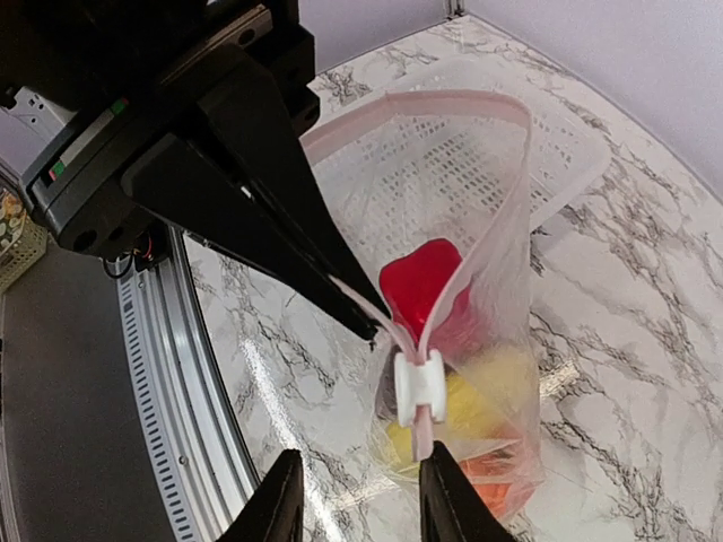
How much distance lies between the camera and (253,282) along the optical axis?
1.611 feet

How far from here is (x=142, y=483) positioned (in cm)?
39.0

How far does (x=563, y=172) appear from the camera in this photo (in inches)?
16.15

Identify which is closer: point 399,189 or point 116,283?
point 399,189

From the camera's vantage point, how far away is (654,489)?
264 millimetres

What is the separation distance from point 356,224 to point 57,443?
1.872ft

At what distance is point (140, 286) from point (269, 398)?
28.7 centimetres

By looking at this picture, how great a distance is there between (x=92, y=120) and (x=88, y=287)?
634mm

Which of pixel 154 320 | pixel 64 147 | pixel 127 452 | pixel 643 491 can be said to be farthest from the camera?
pixel 154 320

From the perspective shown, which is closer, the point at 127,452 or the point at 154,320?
the point at 127,452

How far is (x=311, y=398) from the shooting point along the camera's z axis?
40.3 cm

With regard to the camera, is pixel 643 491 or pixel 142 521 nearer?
pixel 643 491

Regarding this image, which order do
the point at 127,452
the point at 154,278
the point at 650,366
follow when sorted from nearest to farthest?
the point at 650,366 → the point at 127,452 → the point at 154,278

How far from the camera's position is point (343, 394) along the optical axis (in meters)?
0.396

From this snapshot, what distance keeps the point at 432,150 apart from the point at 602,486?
1.534 feet

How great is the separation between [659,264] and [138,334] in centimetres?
69.7

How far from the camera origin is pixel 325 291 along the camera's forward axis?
0.103 meters

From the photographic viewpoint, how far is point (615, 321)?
0.358 metres

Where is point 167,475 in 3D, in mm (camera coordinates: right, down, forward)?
(-223, 252, 390)

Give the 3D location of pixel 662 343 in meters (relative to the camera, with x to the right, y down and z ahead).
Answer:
(0.343, 0.084, 0.330)

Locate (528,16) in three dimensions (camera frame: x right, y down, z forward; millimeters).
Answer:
(334, -477, 581)

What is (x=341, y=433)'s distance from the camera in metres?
0.377

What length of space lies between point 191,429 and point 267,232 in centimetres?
41.3
